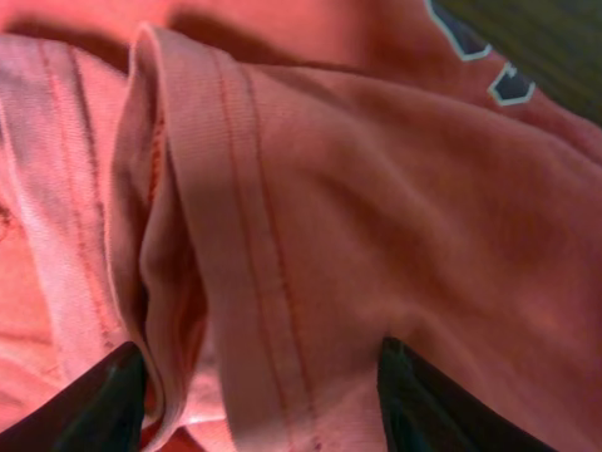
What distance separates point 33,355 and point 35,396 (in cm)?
1.3

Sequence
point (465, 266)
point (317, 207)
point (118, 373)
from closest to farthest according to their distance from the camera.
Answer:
point (118, 373) < point (317, 207) < point (465, 266)

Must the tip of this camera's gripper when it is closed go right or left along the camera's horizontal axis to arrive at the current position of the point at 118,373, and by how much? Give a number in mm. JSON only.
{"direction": "left", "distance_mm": 25}

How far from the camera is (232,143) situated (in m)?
0.090

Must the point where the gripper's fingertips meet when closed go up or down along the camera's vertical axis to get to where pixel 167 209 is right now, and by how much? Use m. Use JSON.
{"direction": "up", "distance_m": 0.038}

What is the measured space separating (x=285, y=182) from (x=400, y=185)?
0.108ft

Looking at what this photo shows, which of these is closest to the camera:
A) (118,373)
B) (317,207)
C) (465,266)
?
(118,373)

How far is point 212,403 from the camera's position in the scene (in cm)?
10.2

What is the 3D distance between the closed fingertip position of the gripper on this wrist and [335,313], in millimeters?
23

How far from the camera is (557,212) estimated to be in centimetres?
12.4

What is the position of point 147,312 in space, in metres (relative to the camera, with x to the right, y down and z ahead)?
(-0.035, 0.020, 0.089)

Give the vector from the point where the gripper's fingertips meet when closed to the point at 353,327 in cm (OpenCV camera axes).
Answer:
(2.2, -1.1, 0.2)

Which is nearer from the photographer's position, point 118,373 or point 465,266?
point 118,373

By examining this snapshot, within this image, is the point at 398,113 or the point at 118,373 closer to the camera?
the point at 118,373

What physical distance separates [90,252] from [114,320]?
0.058ft

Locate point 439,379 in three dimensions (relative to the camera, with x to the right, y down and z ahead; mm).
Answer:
(24, 27, 75)

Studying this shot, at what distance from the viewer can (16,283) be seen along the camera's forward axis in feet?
0.331

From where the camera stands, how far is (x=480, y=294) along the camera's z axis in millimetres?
120

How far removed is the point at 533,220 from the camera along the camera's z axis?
124mm

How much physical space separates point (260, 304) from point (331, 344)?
1.9 centimetres

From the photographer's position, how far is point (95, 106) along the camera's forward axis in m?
0.092

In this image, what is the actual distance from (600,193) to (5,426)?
0.182 meters

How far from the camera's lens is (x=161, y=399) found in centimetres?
9.1

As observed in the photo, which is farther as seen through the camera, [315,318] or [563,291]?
[563,291]

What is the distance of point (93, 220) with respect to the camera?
9.3 centimetres

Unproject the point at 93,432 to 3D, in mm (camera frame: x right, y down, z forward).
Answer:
(-34, 34, 64)
